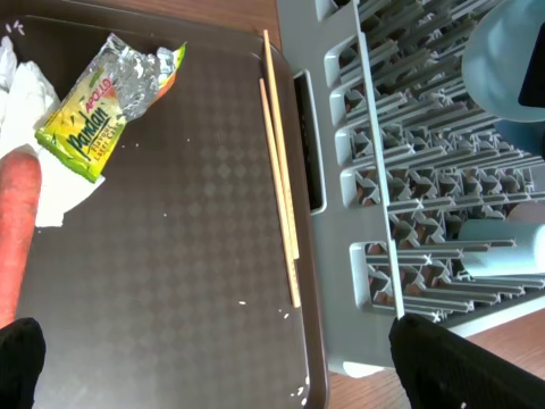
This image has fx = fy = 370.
**Is the gripper currently left of the carrot? (yes/no)**
no

**If the robot picked up the carrot, which horizontal direction would it need to carry it to reach the brown tray at (161, 253)?**
right

**To reach the brown tray at (161, 253), which vertical direction in the picture must the carrot travel?**
down

**With a forward move of 30 cm, do the fingertips end up short of where they'd be level with the carrot? (yes/no)**
no

